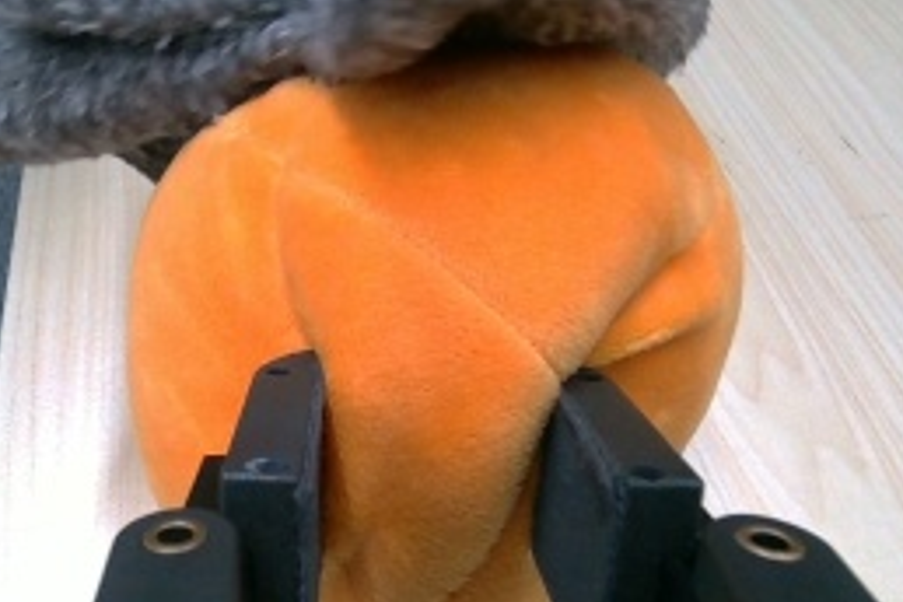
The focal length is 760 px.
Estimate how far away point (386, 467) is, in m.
0.089
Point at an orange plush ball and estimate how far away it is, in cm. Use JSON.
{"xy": [456, 225], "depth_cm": 8.7}
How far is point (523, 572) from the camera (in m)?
0.101
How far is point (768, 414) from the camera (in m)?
0.242
